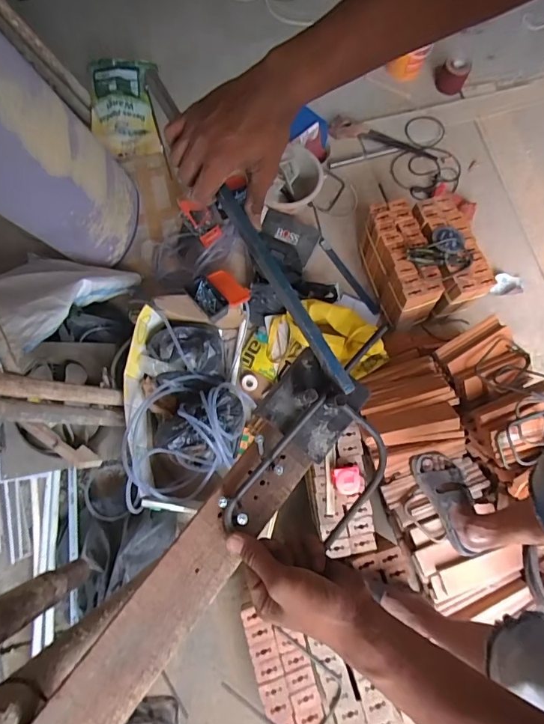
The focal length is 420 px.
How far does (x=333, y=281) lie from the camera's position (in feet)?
4.807

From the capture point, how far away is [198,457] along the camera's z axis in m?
1.258

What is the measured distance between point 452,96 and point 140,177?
4.316 ft

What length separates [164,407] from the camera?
1287 millimetres

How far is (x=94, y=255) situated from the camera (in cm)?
133.9

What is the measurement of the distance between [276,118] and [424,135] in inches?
61.76

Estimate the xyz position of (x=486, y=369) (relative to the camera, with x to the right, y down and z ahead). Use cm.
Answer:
(58.3, 1.8, 115.1)

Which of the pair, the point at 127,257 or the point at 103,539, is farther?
the point at 127,257

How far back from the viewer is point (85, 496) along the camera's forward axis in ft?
4.098

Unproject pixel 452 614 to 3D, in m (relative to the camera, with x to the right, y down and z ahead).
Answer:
(0.445, 0.620, 1.077)

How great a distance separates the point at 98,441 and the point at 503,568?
44.66 inches

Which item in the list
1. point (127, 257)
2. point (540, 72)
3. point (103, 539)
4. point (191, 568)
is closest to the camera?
point (191, 568)

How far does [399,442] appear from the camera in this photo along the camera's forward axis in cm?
108.4

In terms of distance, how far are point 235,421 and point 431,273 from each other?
0.724 m

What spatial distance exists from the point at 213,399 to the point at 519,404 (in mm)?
786

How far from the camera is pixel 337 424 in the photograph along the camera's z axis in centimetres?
42.0

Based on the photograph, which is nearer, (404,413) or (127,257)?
(404,413)

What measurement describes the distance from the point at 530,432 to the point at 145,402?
3.248ft

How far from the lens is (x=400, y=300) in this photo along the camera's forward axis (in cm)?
127.1

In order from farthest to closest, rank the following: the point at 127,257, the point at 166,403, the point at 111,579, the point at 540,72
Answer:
the point at 540,72 → the point at 127,257 → the point at 166,403 → the point at 111,579

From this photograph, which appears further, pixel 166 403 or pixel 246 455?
pixel 166 403

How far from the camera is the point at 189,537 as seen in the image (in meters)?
0.387

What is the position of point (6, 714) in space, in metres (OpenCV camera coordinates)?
(-0.207, 0.274, 0.339)
